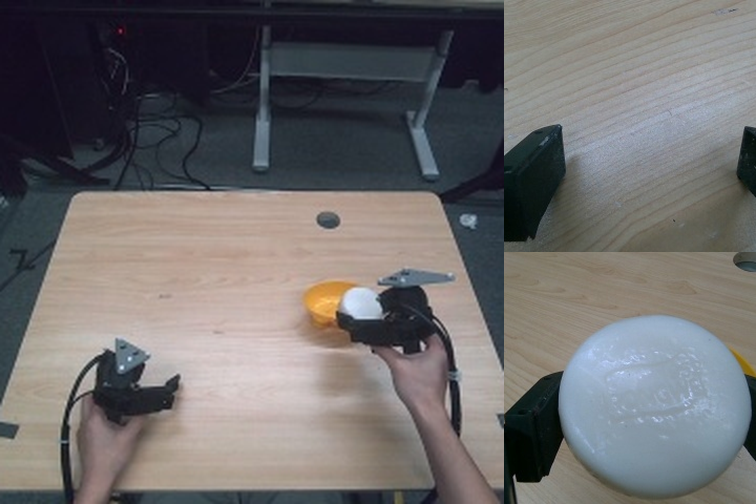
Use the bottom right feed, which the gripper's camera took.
- I need to know: is the round white soap bar at (653,404) over 100 mm from the camera?
A) Yes
B) No
- B
- Is the spot at pixel (722,454) less than 30 mm from the camera?
A) Yes
B) No
- B
- Not the pixel distance, the real one: how far is the round white soap bar at (653,404) from the spot at pixel (635,480)?
A) 47 mm
B) 23 mm
C) 98 mm
D) 202 mm
- B
- How far back from the lens is the spot at pixel (608,368)?
A) 77 mm
B) 37 mm
- A
- Can you tell how far the spot at pixel (603,424) is from the camera?
A) 288 mm
B) 581 mm
C) 71 mm
D) 143 mm
- C
- Of the spot at pixel (750,311) and the spot at pixel (676,271), which sits deeper in the scene?
A) the spot at pixel (676,271)
B) the spot at pixel (750,311)
- A
- Find the distance between the spot at pixel (666,450) and the camera.
A) 32 mm
B) 140 mm
C) 67 mm
- C
- what depth is the spot at pixel (635,480) at
A) 227 mm
B) 66 mm
C) 422 mm
D) 122 mm
- B
